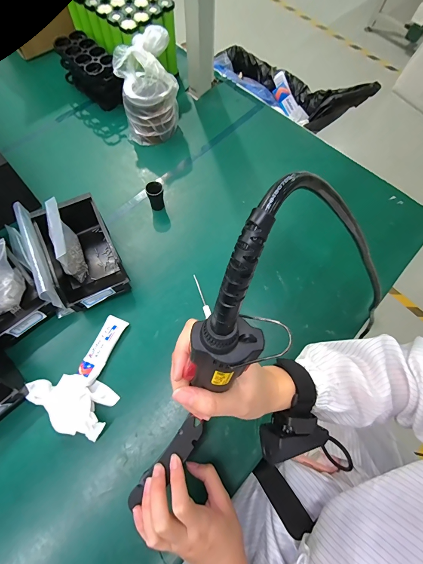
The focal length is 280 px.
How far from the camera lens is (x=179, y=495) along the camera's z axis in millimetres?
283

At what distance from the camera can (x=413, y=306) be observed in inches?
54.82

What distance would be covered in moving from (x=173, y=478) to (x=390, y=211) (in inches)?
24.00

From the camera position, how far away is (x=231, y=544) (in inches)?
12.24

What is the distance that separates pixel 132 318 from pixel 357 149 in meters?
2.322

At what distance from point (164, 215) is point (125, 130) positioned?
9.87 inches

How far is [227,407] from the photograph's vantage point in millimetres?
214

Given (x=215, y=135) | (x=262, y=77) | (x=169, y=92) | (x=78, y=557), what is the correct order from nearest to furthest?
1. (x=78, y=557)
2. (x=169, y=92)
3. (x=215, y=135)
4. (x=262, y=77)

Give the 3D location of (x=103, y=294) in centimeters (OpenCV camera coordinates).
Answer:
(-17.5, 2.0, 45.2)

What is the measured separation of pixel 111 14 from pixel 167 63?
153 mm

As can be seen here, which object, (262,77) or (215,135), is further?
(262,77)

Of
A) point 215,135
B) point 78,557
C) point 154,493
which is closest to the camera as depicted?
point 154,493

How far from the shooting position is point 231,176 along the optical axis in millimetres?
602

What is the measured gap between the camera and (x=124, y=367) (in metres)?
0.445

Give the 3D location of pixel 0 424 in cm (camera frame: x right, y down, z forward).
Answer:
(-32.0, 21.6, 42.3)

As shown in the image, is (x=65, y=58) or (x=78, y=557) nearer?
(x=78, y=557)

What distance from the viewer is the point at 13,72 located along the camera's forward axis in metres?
0.691

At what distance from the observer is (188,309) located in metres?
0.484

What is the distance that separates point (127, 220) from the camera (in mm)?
547

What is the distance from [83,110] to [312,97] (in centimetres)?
72.9

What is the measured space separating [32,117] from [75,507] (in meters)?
0.773

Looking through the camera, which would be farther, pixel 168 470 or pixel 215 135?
pixel 215 135

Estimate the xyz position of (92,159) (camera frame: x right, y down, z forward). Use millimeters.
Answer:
(-258, -267, 607)
